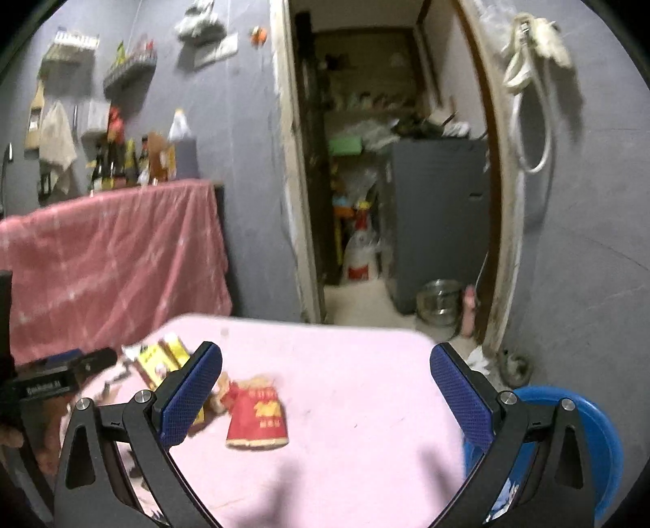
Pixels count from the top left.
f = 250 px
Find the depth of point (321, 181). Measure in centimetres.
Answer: 145.9 centimetres
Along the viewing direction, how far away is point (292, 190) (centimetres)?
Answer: 71.5 centimetres
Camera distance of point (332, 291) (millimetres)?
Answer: 1607 millimetres
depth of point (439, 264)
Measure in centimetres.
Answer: 108.0 centimetres
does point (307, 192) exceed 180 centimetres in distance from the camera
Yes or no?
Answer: no
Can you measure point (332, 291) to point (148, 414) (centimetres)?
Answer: 156.0 centimetres
